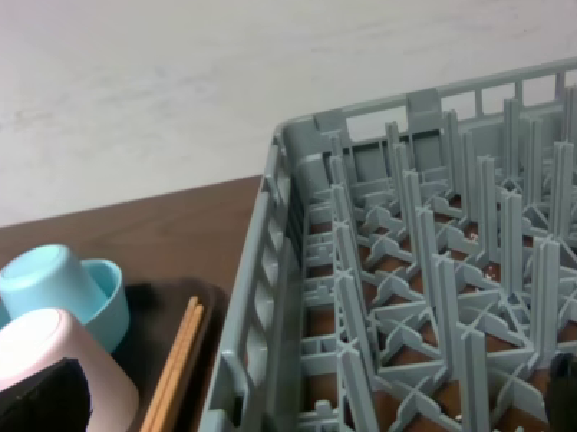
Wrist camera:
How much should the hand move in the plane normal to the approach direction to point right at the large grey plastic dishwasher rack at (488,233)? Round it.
14 cm right, 9 cm down.

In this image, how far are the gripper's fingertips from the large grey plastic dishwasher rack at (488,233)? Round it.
31 cm.

